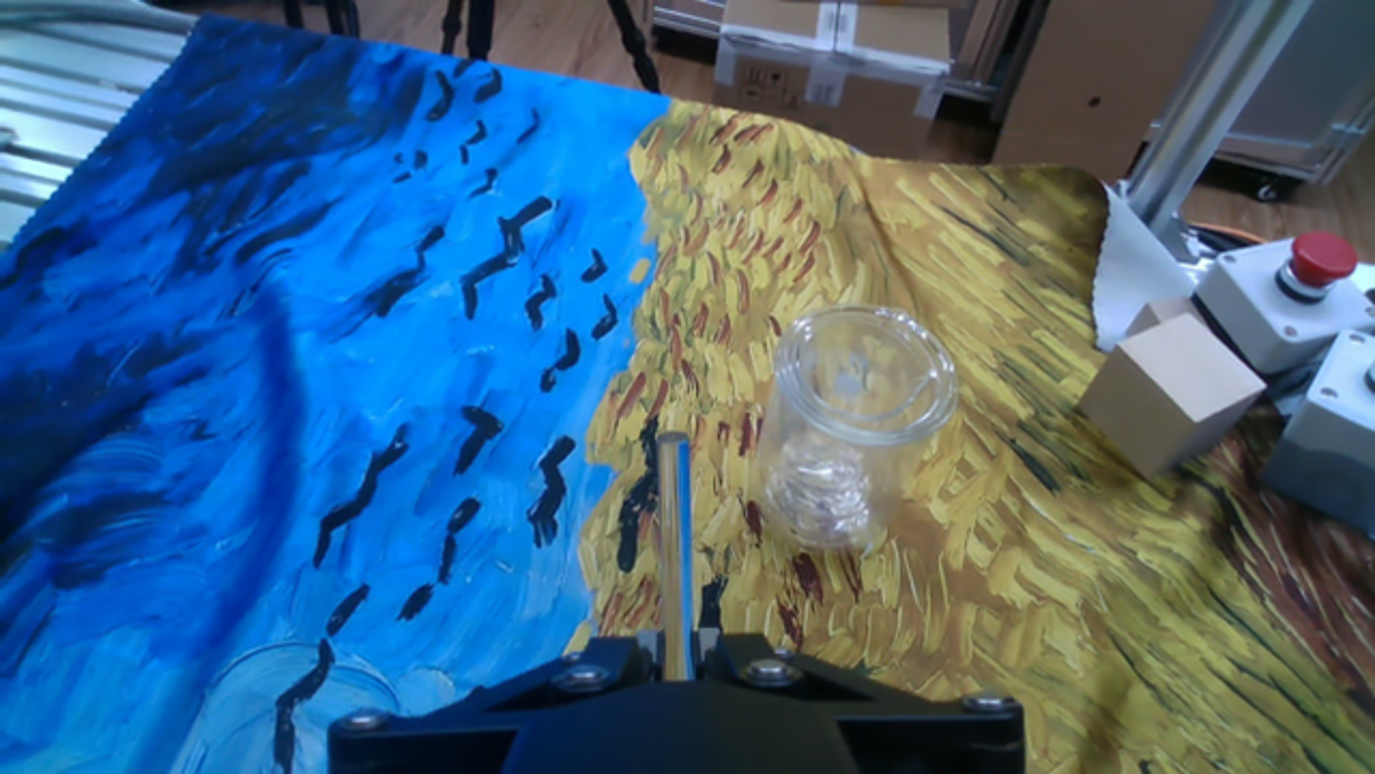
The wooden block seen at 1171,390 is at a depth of fifty-two centimetres.
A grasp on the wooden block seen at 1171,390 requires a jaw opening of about eight centimetres.
